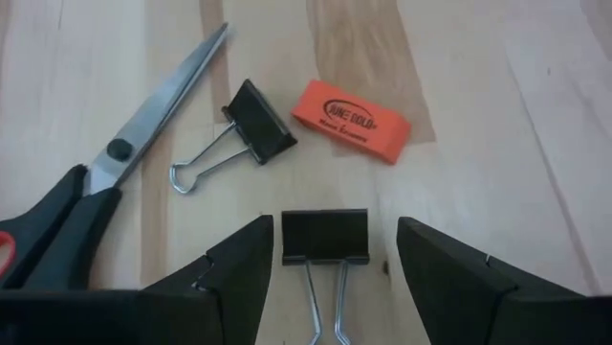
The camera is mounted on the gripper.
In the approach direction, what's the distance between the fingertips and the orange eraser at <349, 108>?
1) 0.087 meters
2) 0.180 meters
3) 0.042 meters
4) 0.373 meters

3) 0.042 meters

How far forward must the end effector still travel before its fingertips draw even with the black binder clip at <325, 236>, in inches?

0.2 inches

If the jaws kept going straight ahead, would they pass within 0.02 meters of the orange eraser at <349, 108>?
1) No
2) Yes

1) No

